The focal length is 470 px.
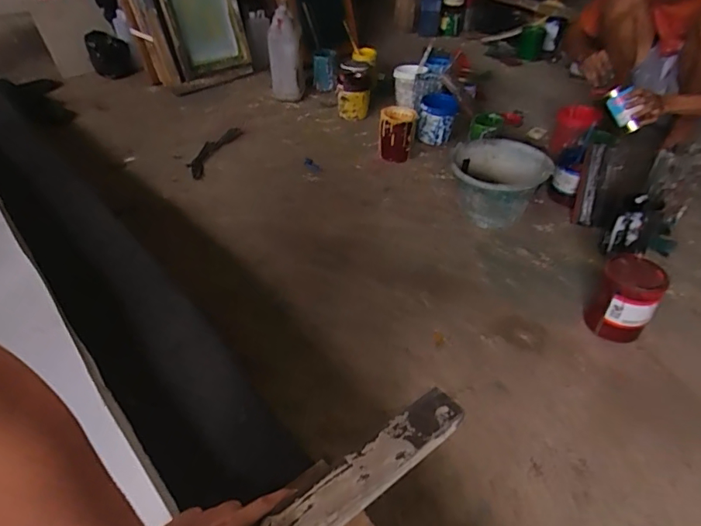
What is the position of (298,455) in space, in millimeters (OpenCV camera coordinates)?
(-69, 252, 616)

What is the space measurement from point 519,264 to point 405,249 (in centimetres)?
26.4

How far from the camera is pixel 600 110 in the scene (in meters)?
1.277

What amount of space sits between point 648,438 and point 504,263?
1.481 ft

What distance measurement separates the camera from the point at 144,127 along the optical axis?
59.60 inches

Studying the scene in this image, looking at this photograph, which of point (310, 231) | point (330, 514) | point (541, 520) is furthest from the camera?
point (310, 231)

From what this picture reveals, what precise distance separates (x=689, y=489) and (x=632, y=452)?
82 millimetres

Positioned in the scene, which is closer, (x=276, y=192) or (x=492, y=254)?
(x=492, y=254)

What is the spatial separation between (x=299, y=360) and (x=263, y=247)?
0.331 metres

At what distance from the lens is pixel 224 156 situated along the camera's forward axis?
4.676 feet

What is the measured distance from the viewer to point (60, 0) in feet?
5.540

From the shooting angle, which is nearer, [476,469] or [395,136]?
[476,469]

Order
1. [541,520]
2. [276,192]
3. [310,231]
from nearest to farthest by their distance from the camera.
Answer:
1. [541,520]
2. [310,231]
3. [276,192]

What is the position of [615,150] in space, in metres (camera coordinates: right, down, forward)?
(0.650, -0.277, 1.156)

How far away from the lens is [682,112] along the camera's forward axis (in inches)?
51.95

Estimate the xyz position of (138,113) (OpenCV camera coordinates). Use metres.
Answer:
(-0.716, -0.504, 1.590)

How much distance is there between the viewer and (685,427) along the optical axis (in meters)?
0.773

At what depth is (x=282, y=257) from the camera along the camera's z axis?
3.571ft

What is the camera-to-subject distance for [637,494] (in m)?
0.695

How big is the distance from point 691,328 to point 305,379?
0.778 meters

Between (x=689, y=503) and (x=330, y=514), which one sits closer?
(x=330, y=514)

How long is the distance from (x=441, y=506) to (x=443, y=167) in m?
0.931

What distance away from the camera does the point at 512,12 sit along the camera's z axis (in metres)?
2.198
